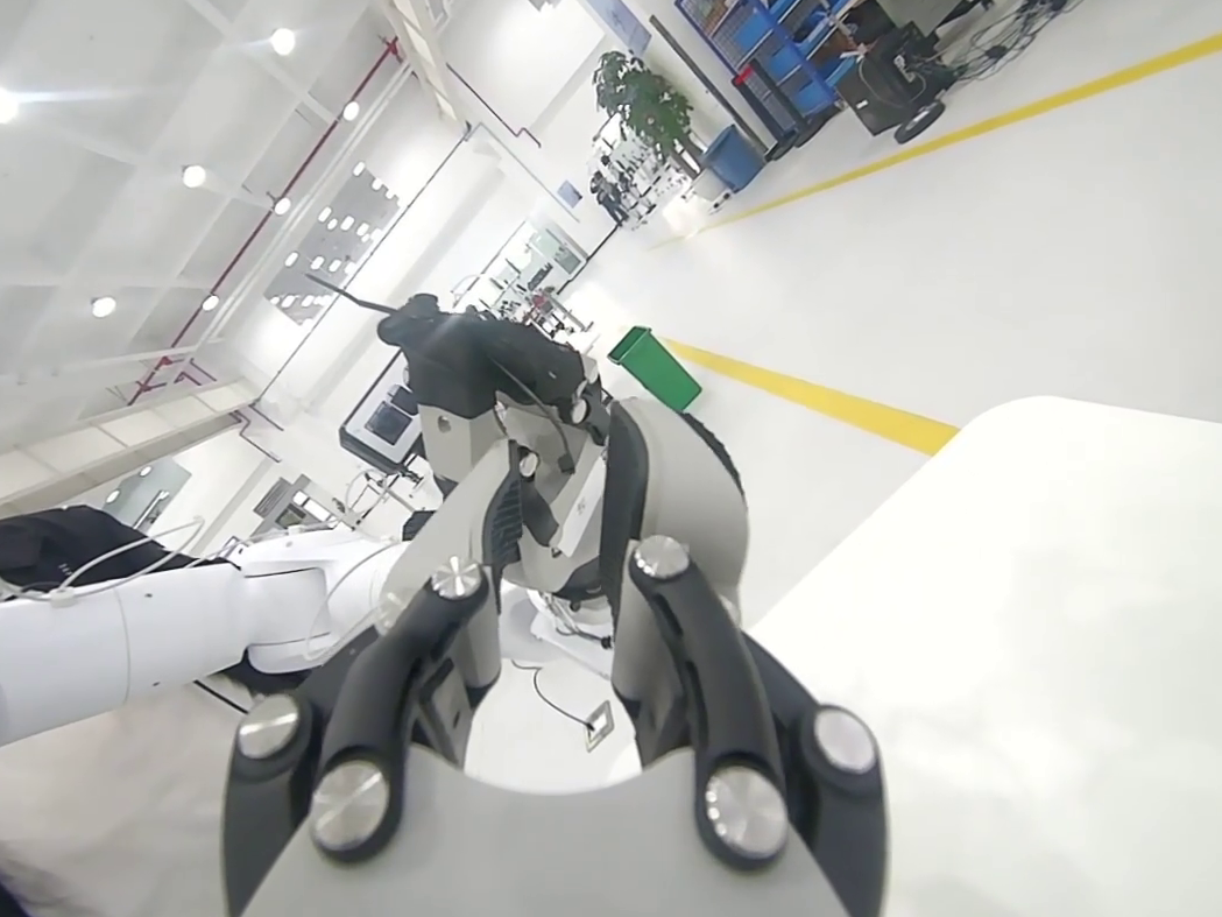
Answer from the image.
Could you tell me how far apart the potted plant seen at x=640, y=96 and the green bin seen at x=640, y=352 really are? -> 4.55 m.
Whats the length of the potted plant -> 1.31 m.
Is the green bin or is the potted plant the farther one from the camera? -> The potted plant.
